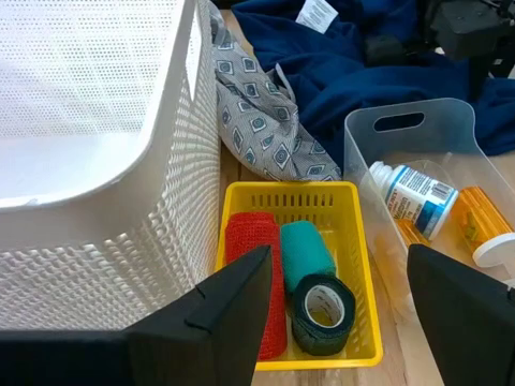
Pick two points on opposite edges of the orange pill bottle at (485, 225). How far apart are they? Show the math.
Real size ≈ 4.5 cm
Edges: (464, 244), (500, 213)
Apparent size = √((500 - 464)² + (244 - 213)²) = 48 px
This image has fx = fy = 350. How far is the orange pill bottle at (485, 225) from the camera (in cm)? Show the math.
Distance = focal length × real size / apparent size = 350 × 4.5 / 48 = 32.8 cm
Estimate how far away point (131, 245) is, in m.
0.106
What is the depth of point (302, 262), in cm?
27.8
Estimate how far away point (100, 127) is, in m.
0.380
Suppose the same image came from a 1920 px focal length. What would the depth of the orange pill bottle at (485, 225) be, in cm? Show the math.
Distance = focal length × real size / apparent size = 1920 × 4.5 / 48 = 180.0 cm
